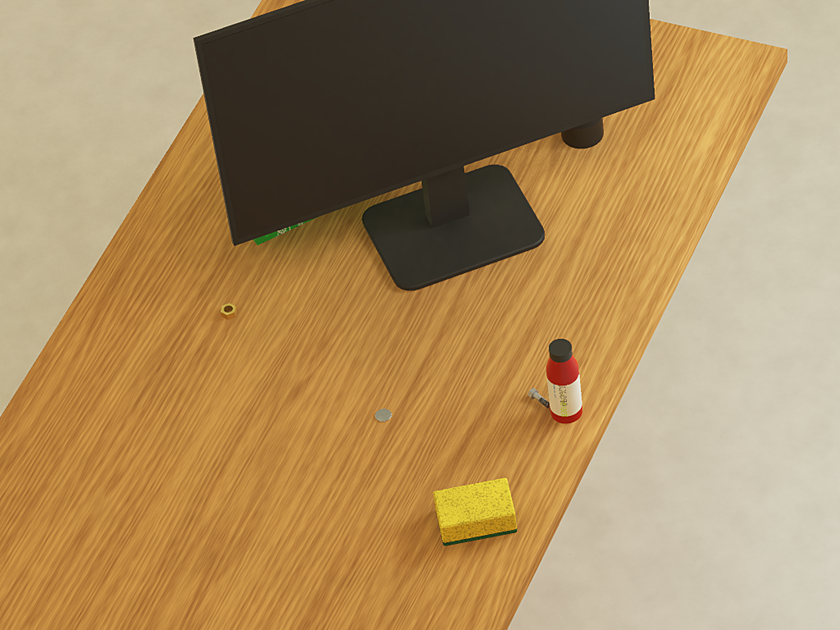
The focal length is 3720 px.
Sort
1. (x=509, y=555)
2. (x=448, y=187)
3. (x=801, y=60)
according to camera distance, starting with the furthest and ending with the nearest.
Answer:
(x=801, y=60) > (x=448, y=187) > (x=509, y=555)

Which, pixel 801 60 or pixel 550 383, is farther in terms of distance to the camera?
pixel 801 60

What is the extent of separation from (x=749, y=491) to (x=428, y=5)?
46.01 inches

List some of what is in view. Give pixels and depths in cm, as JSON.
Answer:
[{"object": "bolt", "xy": [538, 397], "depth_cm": 489.2}, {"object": "nut", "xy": [228, 308], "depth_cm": 505.6}]

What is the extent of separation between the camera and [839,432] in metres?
5.692

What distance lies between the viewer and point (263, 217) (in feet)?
16.274

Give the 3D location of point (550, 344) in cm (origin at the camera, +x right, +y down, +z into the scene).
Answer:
(16.7, 3.7, 479.5)

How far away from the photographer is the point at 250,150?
4865mm

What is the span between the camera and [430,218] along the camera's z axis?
16.755 ft

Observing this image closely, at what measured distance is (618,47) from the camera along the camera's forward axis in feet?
16.373

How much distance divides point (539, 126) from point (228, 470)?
2.095ft

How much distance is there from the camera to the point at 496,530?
474.5 cm

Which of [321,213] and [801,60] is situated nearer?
[321,213]

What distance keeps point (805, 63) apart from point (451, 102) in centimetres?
143.0

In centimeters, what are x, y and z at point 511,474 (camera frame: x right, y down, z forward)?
(11.8, 20.7, 482.1)

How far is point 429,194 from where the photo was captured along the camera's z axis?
16.613 feet

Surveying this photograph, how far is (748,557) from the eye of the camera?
18.204 feet

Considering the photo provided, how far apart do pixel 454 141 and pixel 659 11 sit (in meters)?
1.428
